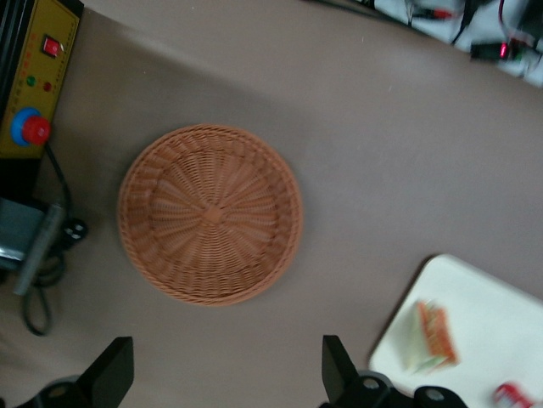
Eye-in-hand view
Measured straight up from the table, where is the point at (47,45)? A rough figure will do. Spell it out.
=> Seven centimetres.
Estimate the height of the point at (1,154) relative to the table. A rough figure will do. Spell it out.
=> Ten centimetres.
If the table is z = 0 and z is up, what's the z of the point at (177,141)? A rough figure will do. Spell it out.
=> Four centimetres.
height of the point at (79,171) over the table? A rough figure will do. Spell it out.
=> Zero centimetres.
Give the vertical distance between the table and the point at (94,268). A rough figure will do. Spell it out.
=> Zero centimetres.
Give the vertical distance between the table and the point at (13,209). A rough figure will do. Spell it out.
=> Seven centimetres.
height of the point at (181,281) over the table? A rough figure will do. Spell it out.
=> Three centimetres.
